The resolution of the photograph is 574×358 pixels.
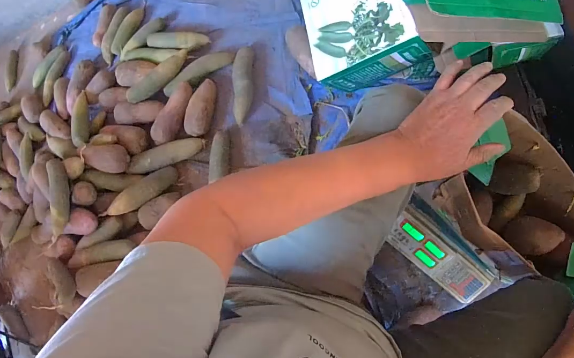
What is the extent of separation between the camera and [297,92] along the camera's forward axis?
0.830m

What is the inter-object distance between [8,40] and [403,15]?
1.441 metres

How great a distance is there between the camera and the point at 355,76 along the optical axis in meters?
0.714

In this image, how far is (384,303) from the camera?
0.733 meters

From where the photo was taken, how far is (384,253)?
30.10 inches

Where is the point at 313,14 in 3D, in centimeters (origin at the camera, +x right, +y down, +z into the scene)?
(7.3, -39.8, 73.3)

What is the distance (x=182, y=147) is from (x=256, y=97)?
0.758ft

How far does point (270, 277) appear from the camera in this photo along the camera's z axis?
42.3 centimetres

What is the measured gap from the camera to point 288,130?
81.8 centimetres

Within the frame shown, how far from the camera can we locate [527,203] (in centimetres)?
53.6

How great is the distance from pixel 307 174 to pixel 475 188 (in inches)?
16.83

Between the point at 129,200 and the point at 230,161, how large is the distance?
0.272m

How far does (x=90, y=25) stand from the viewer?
3.019 feet

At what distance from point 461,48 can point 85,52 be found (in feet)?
3.641

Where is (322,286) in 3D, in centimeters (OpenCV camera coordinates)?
(4.8, 14.1, 41.9)

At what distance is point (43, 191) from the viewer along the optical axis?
0.675 metres

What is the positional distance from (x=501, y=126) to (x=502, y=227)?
8.81 inches

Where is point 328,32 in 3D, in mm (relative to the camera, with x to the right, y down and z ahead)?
(99, -330, 694)
